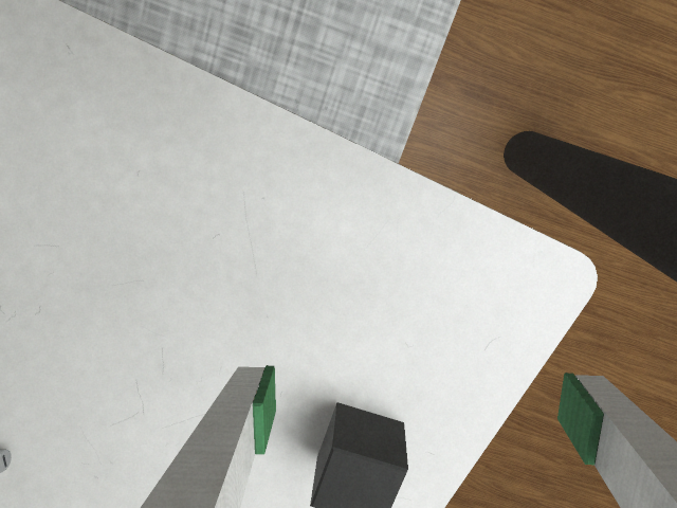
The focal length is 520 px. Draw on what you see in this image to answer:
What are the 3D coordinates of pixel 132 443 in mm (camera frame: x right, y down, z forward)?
(-107, 99, 271)

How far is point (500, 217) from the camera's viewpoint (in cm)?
22.1

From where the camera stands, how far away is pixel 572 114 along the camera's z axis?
3.403 ft

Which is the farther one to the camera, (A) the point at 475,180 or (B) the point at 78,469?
(A) the point at 475,180

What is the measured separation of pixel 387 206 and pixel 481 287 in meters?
0.056

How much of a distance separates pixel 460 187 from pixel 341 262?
0.914m

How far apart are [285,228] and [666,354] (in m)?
1.255

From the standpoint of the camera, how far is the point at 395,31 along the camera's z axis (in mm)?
202

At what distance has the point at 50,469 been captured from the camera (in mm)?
280

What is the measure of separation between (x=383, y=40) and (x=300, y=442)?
7.58 inches

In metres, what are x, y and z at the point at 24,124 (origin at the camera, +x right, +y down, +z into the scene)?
(-0.133, -0.055, 0.221)

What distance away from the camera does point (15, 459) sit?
0.280 m

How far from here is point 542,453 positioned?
4.247 ft

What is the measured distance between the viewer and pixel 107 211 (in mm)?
231

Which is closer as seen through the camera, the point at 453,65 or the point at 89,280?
the point at 89,280

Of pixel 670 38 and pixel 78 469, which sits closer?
pixel 78 469

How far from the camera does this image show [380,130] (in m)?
0.215

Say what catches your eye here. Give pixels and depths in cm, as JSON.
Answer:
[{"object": "block", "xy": [360, 460], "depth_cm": 22.4}]
